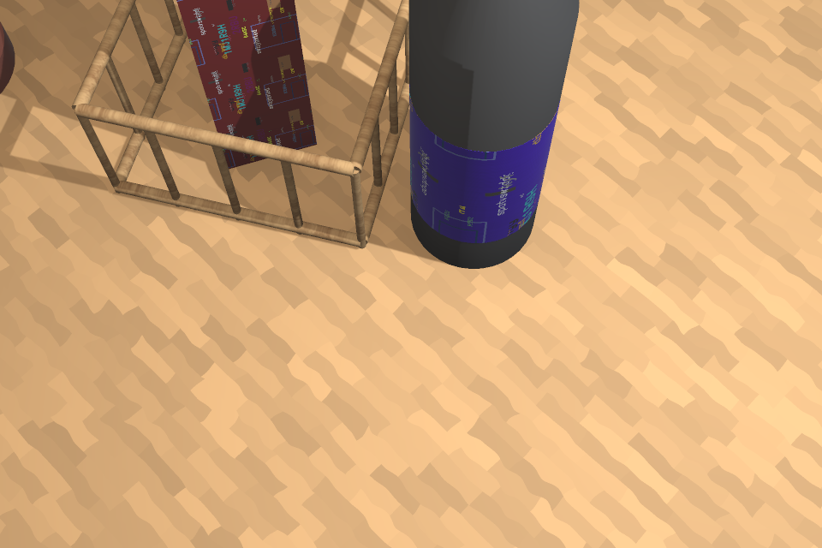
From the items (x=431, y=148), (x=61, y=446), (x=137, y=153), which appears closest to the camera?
(x=431, y=148)

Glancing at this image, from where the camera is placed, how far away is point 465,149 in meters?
0.608

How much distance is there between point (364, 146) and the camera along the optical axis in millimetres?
665

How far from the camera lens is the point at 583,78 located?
0.815m

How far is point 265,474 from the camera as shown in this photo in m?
0.687

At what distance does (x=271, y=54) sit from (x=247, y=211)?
0.407 feet

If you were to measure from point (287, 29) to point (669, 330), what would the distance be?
0.320m

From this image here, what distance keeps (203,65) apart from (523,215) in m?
0.224

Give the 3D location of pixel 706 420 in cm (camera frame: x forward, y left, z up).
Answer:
(70.1, -19.2, -9.6)

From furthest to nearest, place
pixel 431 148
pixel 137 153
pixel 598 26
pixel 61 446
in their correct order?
pixel 598 26
pixel 137 153
pixel 61 446
pixel 431 148

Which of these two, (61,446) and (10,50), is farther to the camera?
(10,50)

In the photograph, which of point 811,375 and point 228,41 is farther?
point 811,375

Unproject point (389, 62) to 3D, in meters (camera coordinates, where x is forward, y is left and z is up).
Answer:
(0.691, 0.014, 0.135)

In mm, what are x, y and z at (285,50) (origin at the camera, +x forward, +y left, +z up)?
(682, 79, 142)

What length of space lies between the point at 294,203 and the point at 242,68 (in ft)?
0.312

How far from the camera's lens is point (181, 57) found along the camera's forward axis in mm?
824

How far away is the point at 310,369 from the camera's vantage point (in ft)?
2.353

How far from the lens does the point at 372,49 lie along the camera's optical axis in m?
0.827

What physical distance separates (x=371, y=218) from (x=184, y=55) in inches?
8.15

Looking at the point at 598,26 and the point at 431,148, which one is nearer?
the point at 431,148

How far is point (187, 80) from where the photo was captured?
2.675 ft

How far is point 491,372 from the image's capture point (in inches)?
28.18

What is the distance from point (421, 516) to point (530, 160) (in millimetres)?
232
